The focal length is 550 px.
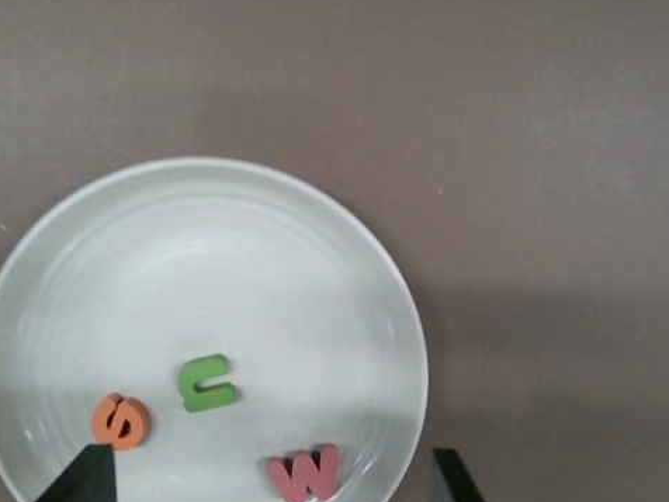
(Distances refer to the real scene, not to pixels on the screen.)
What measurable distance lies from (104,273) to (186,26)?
11.9 centimetres

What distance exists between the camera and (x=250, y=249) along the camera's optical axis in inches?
9.90

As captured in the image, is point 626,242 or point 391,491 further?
point 626,242

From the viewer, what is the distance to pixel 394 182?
26.0 centimetres

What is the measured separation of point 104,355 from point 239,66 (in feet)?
0.488

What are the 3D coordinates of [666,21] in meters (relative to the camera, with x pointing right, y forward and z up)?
(0.156, 0.262, 0.108)

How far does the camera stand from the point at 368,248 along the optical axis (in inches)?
9.36

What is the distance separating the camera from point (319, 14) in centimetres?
25.1

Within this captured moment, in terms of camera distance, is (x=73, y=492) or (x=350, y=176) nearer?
(x=73, y=492)

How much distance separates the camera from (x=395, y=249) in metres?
0.262

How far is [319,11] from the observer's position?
0.822 ft

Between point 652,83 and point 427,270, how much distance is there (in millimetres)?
139

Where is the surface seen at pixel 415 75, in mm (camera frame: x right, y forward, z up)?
(37, 256, 82)

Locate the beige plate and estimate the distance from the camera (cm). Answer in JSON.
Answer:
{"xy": [72, 263], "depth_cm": 23.8}

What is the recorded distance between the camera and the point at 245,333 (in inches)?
10.05

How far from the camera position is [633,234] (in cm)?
27.0

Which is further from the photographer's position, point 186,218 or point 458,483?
point 186,218

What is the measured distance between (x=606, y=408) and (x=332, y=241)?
165 millimetres
